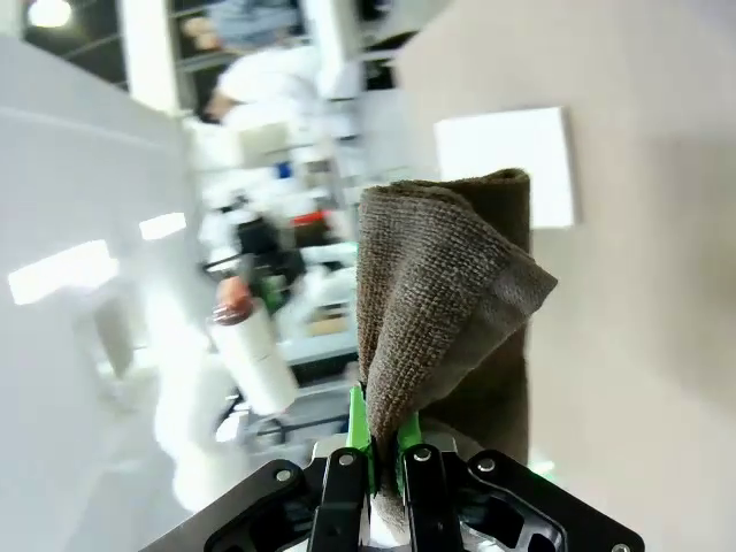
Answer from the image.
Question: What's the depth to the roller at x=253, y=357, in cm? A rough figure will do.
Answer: 33 cm

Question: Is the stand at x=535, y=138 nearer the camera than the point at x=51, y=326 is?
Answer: yep

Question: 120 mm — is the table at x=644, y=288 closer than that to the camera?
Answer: nope

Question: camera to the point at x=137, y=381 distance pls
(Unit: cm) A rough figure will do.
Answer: 275 cm

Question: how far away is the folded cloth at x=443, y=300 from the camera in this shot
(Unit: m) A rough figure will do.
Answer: 0.11 m

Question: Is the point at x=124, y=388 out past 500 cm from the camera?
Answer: nope

